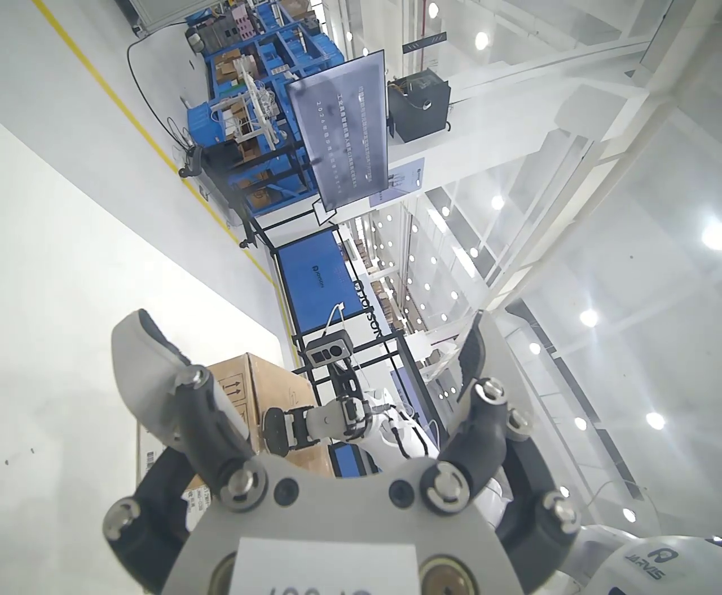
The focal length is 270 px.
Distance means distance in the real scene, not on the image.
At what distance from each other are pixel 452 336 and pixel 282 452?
5.801 metres

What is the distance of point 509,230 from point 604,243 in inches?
51.74

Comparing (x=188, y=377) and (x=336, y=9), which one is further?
(x=336, y=9)

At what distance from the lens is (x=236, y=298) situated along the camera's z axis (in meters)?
2.392

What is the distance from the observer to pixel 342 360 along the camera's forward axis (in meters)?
0.400

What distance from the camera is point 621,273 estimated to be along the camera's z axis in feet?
11.352

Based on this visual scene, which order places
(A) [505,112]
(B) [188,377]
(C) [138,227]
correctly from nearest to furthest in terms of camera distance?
(B) [188,377]
(C) [138,227]
(A) [505,112]

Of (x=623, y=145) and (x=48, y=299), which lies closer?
(x=48, y=299)

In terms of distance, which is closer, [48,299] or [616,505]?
[48,299]

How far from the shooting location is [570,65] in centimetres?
311.9

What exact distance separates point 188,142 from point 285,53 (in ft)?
9.340

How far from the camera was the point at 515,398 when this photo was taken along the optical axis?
8.2 cm

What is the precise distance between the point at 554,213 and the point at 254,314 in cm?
432.9

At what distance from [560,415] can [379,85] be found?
5.471m

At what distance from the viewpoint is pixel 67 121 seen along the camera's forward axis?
1.166 m

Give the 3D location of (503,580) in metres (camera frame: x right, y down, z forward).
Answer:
(0.030, 0.052, 0.046)

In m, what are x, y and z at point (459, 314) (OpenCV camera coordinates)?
(2.455, 0.260, 5.734)

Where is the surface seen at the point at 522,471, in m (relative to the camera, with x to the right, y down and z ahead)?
(0.049, 0.047, 0.071)

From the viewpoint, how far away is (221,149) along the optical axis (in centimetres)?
236.4

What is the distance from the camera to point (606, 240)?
11.881 ft

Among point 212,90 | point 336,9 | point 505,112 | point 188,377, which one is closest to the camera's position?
point 188,377

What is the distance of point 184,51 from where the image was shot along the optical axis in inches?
133.83

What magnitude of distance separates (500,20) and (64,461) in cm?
542.1
